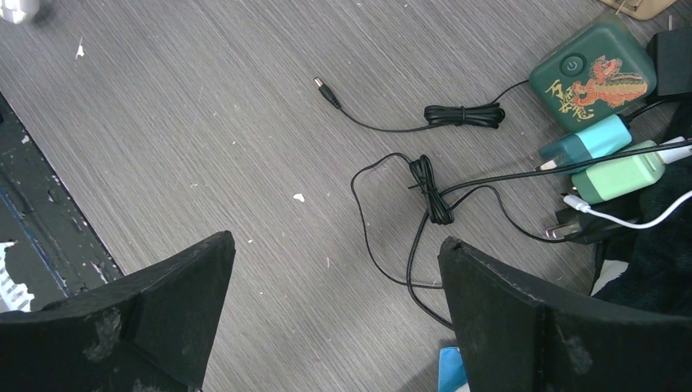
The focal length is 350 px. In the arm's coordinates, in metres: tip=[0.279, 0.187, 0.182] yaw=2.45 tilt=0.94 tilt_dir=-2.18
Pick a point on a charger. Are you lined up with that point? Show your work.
Charger: pixel (669, 48)
Spot straight below the gripper: (360, 231)
Offset right in the picture ≈ 0.234 m
Offset up in the picture ≈ 0.136 m
Picture right, in the arm's axes = (cos(yaw), sin(yaw)) = (cos(2.45), sin(2.45)) = (-0.770, 0.638)
Picture up, in the arm's axes = (-sin(yaw), cos(yaw)) = (-0.638, -0.770)
Move = offset right × picture right + offset up × picture up = 0.234 × (-0.770, 0.638) + 0.136 × (-0.638, -0.770) = (-0.267, 0.045) m
Target = tip + move = (0.279, 0.187) + (-0.267, 0.045) = (0.012, 0.232) m
Distance to move = √((-0.267)² + 0.045²) = 0.271 m
Lined up (within 0.02 m)? 0.271 ≥ 0.02, so no
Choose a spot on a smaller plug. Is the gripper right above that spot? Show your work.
Smaller plug: pixel (323, 87)
Spot straight below the gripper: (360, 231)
Offset right in the picture ≈ -0.031 m
Offset up in the picture ≈ 0.130 m
Picture right, in the arm's axes = (cos(yaw), sin(yaw)) = (cos(2.45), sin(2.45)) = (-0.770, 0.638)
Picture up, in the arm's axes = (-sin(yaw), cos(yaw)) = (-0.638, -0.770)
Move = offset right × picture right + offset up × picture up = -0.031 × (-0.770, 0.638) + 0.130 × (-0.638, -0.770) = (-0.059, -0.120) m
Target = tip + move = (0.279, 0.187) + (-0.059, -0.120) = (0.220, 0.067) m
Distance to move = √((-0.059)² + (-0.120)²) = 0.134 m
Lined up (within 0.02 m)? 0.134 ≥ 0.02, so no
